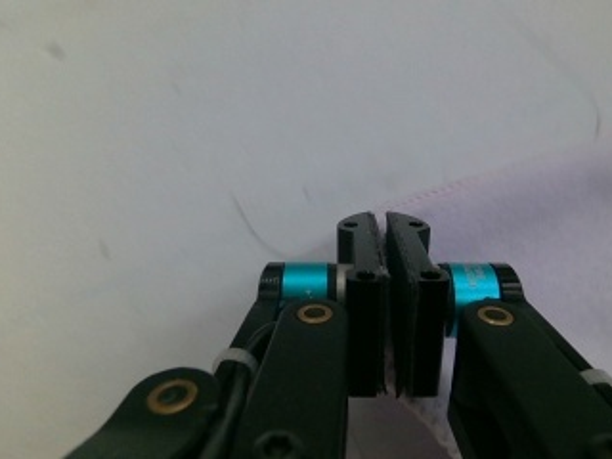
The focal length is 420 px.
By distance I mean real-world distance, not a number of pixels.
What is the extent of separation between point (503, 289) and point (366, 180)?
0.221 feet

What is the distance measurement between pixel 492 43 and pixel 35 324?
188mm

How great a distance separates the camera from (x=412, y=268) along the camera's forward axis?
79 millimetres

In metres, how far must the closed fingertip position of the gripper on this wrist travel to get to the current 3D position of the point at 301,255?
0.02

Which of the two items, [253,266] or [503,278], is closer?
[503,278]

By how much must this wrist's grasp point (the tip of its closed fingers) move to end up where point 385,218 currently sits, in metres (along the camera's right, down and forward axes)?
(0.003, -0.010, 0.001)

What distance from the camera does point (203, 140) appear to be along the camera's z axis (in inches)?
5.82

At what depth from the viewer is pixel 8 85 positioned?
0.16 m

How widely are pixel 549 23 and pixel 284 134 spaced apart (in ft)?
0.42

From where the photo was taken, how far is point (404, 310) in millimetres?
81

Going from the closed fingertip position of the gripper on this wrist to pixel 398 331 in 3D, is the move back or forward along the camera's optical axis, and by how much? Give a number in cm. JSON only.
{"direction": "back", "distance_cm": 2.9}

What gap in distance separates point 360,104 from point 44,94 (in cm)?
11.7

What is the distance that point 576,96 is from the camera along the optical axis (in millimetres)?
150

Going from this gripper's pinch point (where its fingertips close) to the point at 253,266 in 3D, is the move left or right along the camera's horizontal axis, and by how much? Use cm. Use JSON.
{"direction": "left", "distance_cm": 3.4}

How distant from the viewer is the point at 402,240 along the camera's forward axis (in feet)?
0.29

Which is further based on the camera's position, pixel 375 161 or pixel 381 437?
pixel 375 161

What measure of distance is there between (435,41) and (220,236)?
0.388ft

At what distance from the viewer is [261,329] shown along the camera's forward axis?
76mm

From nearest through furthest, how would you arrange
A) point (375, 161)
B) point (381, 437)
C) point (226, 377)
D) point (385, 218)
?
point (226, 377), point (381, 437), point (385, 218), point (375, 161)

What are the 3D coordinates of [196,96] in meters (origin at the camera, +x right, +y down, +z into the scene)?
(-0.040, -0.049, 0.157)

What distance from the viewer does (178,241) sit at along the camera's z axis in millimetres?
130

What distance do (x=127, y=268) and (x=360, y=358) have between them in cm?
7.9

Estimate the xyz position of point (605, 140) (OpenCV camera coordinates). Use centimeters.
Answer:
(10.7, -3.2, 14.0)

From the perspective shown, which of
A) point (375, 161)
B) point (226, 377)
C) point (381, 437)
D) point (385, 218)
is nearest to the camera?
point (226, 377)

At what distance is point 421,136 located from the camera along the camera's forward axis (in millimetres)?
144

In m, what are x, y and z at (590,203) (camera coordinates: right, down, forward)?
(0.093, -0.009, 0.129)

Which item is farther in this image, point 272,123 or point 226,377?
point 272,123
